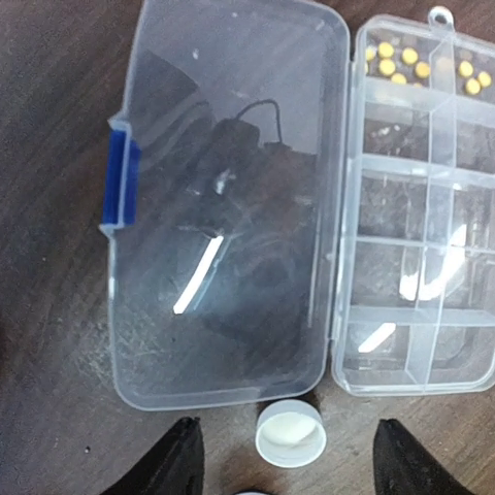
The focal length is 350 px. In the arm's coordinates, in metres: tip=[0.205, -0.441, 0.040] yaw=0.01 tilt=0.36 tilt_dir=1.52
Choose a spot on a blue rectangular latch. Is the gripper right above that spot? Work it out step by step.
Blue rectangular latch: at (119, 206)
Going straight down, the gripper lands at: (287, 392)
Offset right in the picture ≈ -0.043 m
Offset up in the picture ≈ 0.067 m
Picture right, in the arm's axes = (cos(yaw), sin(yaw)) = (cos(0.01), sin(0.01)) = (1.000, 0.010)
Picture up, in the arm's axes = (-sin(yaw), cos(yaw)) = (-0.010, 1.000)
Move = offset right · picture right + offset up · picture up = -0.043 · (1.000, 0.010) + 0.067 · (-0.010, 1.000) = (-0.044, 0.067) m
New position = tip + move = (0.205, -0.441) + (-0.044, 0.067) = (0.161, -0.374) m
Length of the move = √((-0.044)² + 0.067²) = 0.080 m
Lined up (within 0.02 m)? 0.080 ≥ 0.02, so no
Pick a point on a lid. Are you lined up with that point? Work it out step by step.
Lid: at (227, 154)
Going straight down, the gripper lands at: (287, 392)
Offset right in the picture ≈ -0.021 m
Offset up in the picture ≈ 0.087 m
Picture right, in the arm's axes = (cos(yaw), sin(yaw)) = (cos(0.01), sin(0.01)) = (1.000, 0.010)
Picture up, in the arm's axes = (-sin(yaw), cos(yaw)) = (-0.010, 1.000)
Move = offset right · picture right + offset up · picture up = -0.021 · (1.000, 0.010) + 0.087 · (-0.010, 1.000) = (-0.022, 0.087) m
New position = tip + move = (0.205, -0.441) + (-0.022, 0.087) = (0.183, -0.354) m
Length of the move = √((-0.022)² + 0.087²) = 0.090 m
Lined up (within 0.02 m)? 0.090 ≥ 0.02, so no
